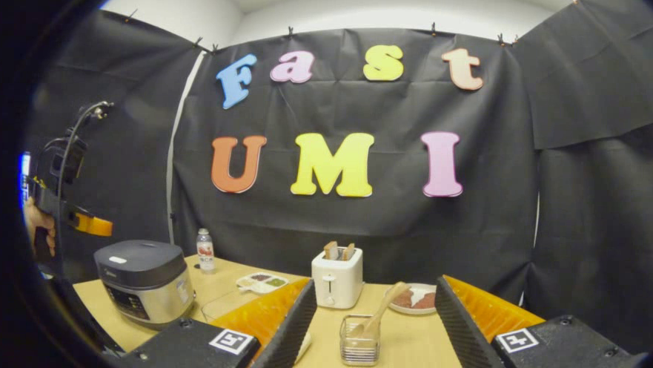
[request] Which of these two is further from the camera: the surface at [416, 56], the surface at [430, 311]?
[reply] The surface at [416, 56].
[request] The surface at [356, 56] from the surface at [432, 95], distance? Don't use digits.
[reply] Four hundred seventy-two millimetres.
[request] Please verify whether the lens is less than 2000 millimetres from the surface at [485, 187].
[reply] Yes.
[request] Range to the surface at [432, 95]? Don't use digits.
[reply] Nine hundred forty millimetres.
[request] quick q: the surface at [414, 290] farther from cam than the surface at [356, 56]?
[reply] No.
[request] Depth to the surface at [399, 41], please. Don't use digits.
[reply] One thousand twenty-six millimetres.
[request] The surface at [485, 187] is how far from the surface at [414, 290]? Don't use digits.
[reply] Five hundred sixty millimetres.
